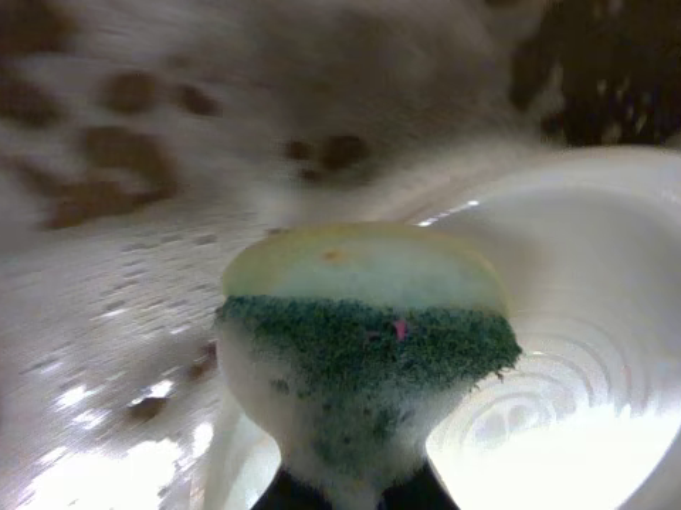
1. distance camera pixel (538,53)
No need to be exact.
I'd estimate 105 mm.
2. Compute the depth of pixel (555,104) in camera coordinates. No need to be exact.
Approximately 110 mm.
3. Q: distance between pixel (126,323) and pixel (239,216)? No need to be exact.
Estimated: 38 mm.
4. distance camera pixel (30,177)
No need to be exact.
Estimated at 97 mm.
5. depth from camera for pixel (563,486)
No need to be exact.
It's roughly 159 mm from the lens.
